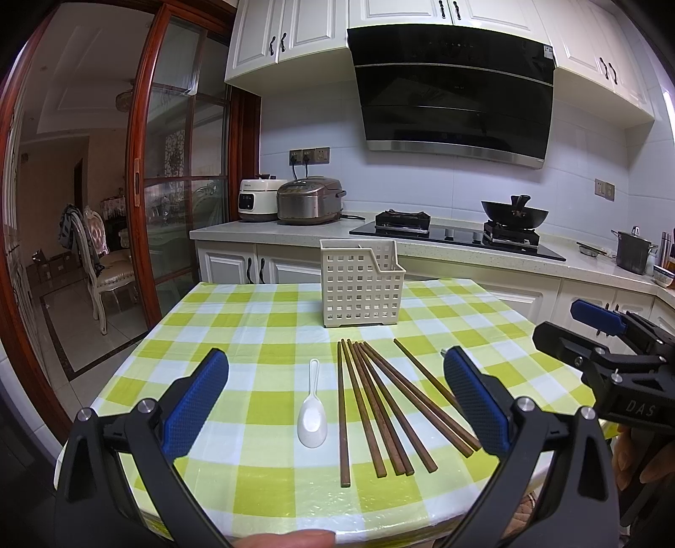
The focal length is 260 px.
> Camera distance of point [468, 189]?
~114.4 centimetres
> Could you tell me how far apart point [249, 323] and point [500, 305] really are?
~58.1 centimetres
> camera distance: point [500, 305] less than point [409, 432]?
No
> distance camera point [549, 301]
~64.4 centimetres
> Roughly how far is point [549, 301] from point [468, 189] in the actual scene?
~72.3 centimetres
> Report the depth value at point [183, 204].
~119.1 centimetres
